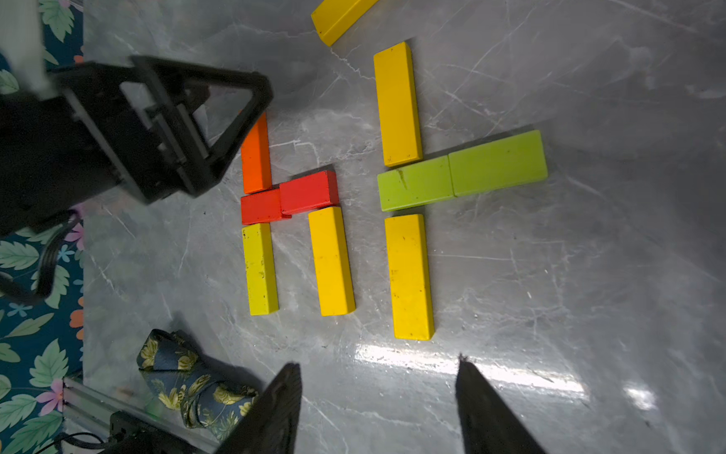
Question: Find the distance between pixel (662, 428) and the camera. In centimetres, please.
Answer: 16.1

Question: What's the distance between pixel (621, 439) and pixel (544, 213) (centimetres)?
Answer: 13.5

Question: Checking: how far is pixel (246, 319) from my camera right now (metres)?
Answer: 0.329

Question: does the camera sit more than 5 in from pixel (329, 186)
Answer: yes

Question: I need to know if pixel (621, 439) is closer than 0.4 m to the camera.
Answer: yes

